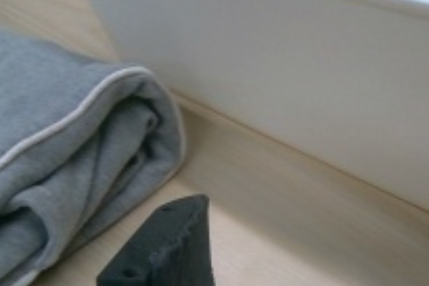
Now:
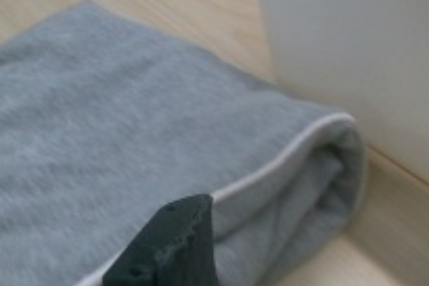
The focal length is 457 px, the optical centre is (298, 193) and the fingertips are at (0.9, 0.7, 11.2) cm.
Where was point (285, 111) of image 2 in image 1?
[92, 73]
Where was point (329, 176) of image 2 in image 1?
[144, 125]
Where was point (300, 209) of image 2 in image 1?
[122, 156]
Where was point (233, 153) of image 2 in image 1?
[45, 111]
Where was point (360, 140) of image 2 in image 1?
[164, 91]
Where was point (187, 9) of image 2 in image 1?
[47, 14]
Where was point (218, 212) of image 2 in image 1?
[28, 158]
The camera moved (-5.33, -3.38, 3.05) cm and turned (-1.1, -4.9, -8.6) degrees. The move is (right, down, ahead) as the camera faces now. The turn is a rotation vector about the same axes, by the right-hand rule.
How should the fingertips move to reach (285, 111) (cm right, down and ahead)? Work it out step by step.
In image 1: (92, 73)
Lens distortion: small
Corrected for the turn = (92, 73) rotated by (1.1, 4.9, 8.6) degrees = (156, 42)
Shift in x = 156 - 285 = -129 px
Pixels from centre = 156 - 298 = -142 px
Depth = (focal length * move right - pixels from centre * move ahead) / shift = (457 * (-5.33) - (-142) * 3.05) / (-129) = (-2435.81 - (-433.1)) / (-129) = -2002.71 / (-129) = 15.5 cm
Right of the camera = (x - centre x) * depth / focal length = (285 - 298) * 15.5 / 457 = -0.4 cm
Down from the camera = (y - centre y) * depth / focal length = (111 - 193) * 15.5 / 457 = -2.8 cm
Offset = (right, down, depth) - fingertips = (-0.4, -2.8, 15.5) - (0.9, 0.7, 11.2) = (-1.3, -3.5, 4.3) cm
Between the fingers? no
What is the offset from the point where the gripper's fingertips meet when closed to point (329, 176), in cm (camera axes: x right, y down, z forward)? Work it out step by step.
In image 1: (144, 125)
Lens distortion: small
Corrected for the turn = (144, 125) rotated by (1.1, 4.9, 8.6) degrees = (198, 99)
Shift in x = 198 - 329 = -131 px
Pixels from centre = 198 - 298 = -100 px
Depth = (focal length * move right - pixels from centre * move ahead) / shift = (457 * (-5.33) - (-100) * 3.05) / (-131) = (-2435.81 - (-305)) / (-131) = -2130.81 / (-131) = 16.3 cm
Right of the camera = (x - centre x) * depth / focal length = (329 - 298) * 16.3 / 457 = 1.1 cm
Down from the camera = (y - centre y) * depth / focal length = (176 - 193) * 16.3 / 457 = -0.6 cm
Offset = (right, down, depth) - fingertips = (1.1, -0.6, 16.3) - (0.9, 0.7, 11.2) = (0.2, -1.3, 5.1) cm
Between the fingers? no
